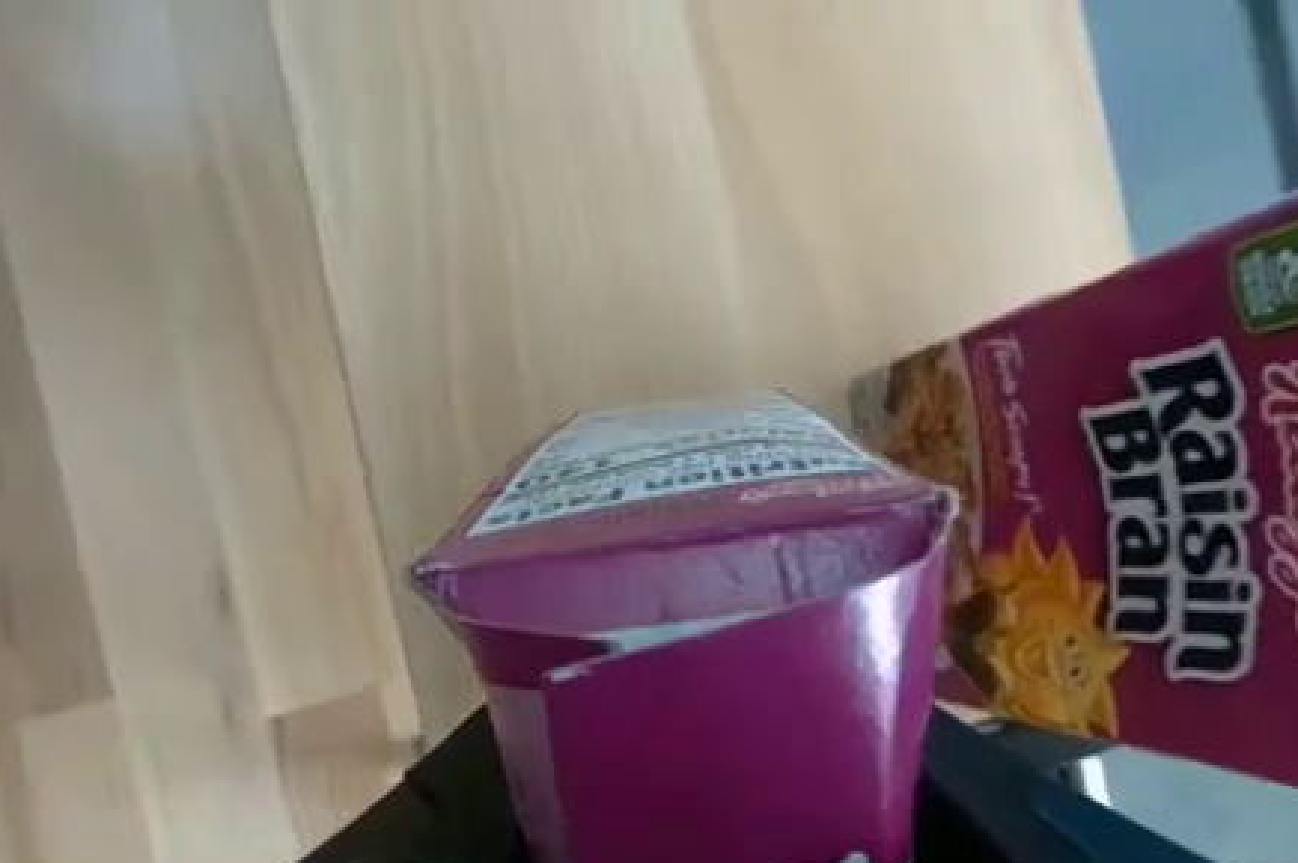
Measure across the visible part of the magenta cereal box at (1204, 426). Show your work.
Physical size ~ 7.2 cm
Opposite edges: (1204, 236), (1204, 760)
Apparent size = 760 - 236 = 524 px
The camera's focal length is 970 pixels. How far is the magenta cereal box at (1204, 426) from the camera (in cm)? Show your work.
Distance from the camera = focal length * physical size / apparent size = 970 * 7.2 / 524 = 13.3 cm
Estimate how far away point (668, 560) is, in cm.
5.8
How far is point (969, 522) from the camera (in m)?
0.183
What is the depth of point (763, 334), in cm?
21.4
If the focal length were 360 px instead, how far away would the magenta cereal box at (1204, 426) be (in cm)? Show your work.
Distance from the camera = focal length * physical size / apparent size = 360 * 7.2 / 524 = 4.9 cm
